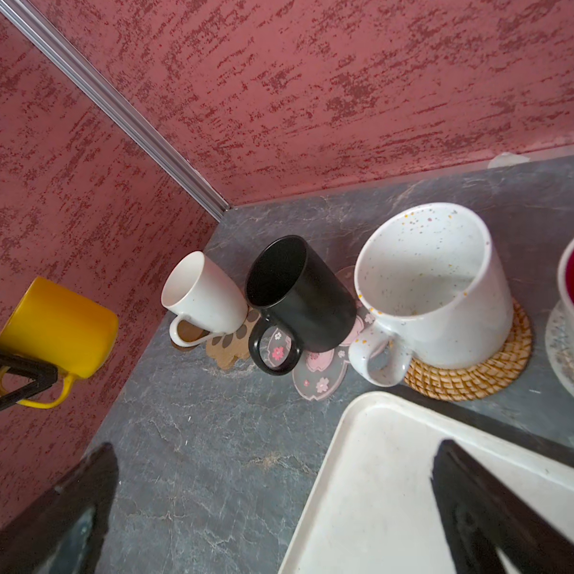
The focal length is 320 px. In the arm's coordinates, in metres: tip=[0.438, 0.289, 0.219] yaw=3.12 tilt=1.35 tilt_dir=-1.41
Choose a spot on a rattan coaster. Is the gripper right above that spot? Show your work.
Rattan coaster: at (469, 383)
Where the gripper would land: (467, 559)
Gap right in the image ≈ 0.044 m
Gap up in the image ≈ 0.094 m
Image right, in the arm's axes = (cos(yaw), sin(yaw)) = (cos(3.12), sin(3.12)) = (-1.000, 0.022)
Image up, in the arm's axes = (-sin(yaw), cos(yaw)) = (-0.022, -1.000)
Move = gap right · image right + gap up · image up = 0.044 · (-1.000, 0.022) + 0.094 · (-0.022, -1.000) = (-0.046, -0.093) m
New position = tip + move = (0.438, 0.289) + (-0.046, -0.093) = (0.392, 0.196) m
Length of the move = √((-0.046)² + (-0.093)²) = 0.104 m
Lined up (within 0.02 m)? 0.104 ≥ 0.02, so no
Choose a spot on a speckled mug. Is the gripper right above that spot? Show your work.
Speckled mug: at (424, 270)
Where the gripper would land: (467, 559)
Gap right in the image ≈ 0.054 m, ignoring height (the point only appears left of the landing spot because of the viewpoint)
Gap up in the image ≈ 0.177 m
Image right, in the arm's axes = (cos(yaw), sin(yaw)) = (cos(3.12), sin(3.12)) = (-1.000, 0.022)
Image up, in the arm's axes = (-sin(yaw), cos(yaw)) = (-0.022, -1.000)
Move = gap right · image right + gap up · image up = 0.054 · (-1.000, 0.022) + 0.177 · (-0.022, -1.000) = (-0.058, -0.176) m
New position = tip + move = (0.438, 0.289) + (-0.058, -0.176) = (0.380, 0.113) m
Length of the move = √((-0.058)² + (-0.176)²) = 0.185 m
Lined up (within 0.02 m)? 0.185 ≥ 0.02, so no
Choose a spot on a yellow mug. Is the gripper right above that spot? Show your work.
Yellow mug: at (60, 329)
Where the gripper would land: (467, 559)
Gap right in the image ≈ -0.259 m
Gap up in the image ≈ 0.171 m
Image right, in the arm's axes = (cos(yaw), sin(yaw)) = (cos(3.12), sin(3.12)) = (-1.000, 0.022)
Image up, in the arm's axes = (-sin(yaw), cos(yaw)) = (-0.022, -1.000)
Move = gap right · image right + gap up · image up = -0.259 · (-1.000, 0.022) + 0.171 · (-0.022, -1.000) = (0.255, -0.177) m
New position = tip + move = (0.438, 0.289) + (0.255, -0.177) = (0.693, 0.112) m
Length of the move = √(0.255² + (-0.177)²) = 0.310 m
Lined up (within 0.02 m)? 0.310 ≥ 0.02, so no
